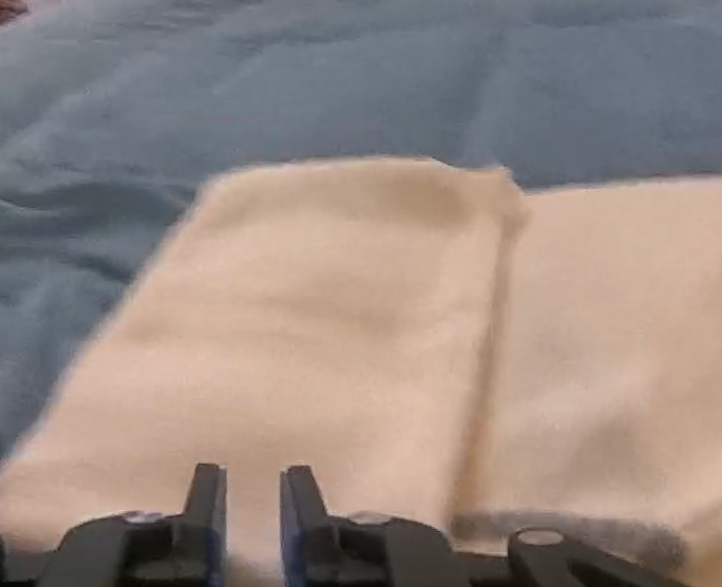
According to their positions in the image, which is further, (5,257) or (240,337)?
(5,257)

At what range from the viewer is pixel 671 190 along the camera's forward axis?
272 millimetres

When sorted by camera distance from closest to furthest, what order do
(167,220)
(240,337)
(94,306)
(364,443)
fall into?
(364,443), (240,337), (94,306), (167,220)

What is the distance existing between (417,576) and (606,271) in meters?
0.168

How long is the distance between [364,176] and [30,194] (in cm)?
21.4

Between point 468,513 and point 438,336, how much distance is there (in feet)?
0.221

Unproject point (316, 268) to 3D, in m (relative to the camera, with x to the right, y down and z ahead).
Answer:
(-0.015, -0.008, 0.259)

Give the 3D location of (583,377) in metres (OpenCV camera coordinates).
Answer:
(0.056, 0.021, 0.192)

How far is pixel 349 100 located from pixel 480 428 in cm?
29.6

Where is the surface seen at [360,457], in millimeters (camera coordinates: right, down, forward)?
(0, 39, 183)

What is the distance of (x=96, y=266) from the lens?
13.24 inches

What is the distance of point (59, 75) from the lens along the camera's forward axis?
57.1cm

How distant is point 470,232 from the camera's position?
10.62 inches

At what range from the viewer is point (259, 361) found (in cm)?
22.4

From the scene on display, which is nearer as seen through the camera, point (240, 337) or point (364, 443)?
point (364, 443)

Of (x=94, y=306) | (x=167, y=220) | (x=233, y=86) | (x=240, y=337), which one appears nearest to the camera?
(x=240, y=337)

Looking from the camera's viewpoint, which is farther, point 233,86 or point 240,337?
point 233,86

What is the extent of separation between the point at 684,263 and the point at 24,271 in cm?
28.5

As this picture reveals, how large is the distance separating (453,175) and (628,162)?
0.301 ft

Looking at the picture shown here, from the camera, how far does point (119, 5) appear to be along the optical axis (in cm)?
75.4

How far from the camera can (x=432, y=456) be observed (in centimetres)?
18.1

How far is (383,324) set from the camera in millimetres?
235

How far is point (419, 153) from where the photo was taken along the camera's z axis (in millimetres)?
370
